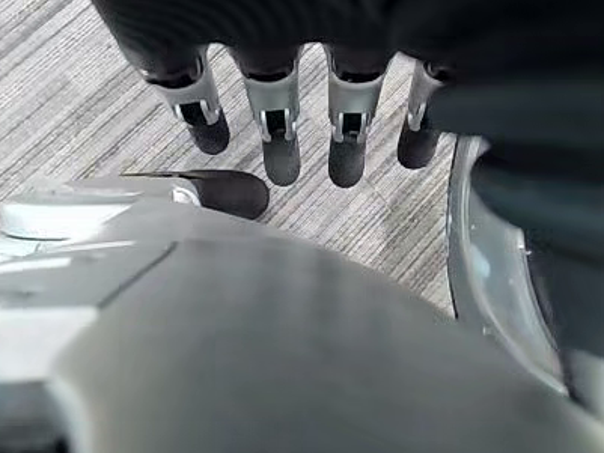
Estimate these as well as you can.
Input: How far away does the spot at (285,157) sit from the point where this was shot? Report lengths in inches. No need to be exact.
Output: About 7 in
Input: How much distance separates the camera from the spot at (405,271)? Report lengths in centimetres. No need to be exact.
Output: About 62 cm
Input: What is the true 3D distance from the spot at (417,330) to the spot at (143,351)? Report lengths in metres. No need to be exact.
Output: About 0.07 m
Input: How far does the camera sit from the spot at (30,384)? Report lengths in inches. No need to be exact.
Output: About 4 in
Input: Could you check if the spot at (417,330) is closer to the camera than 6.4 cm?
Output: No
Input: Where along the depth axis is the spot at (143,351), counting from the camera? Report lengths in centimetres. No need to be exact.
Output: About 11 cm
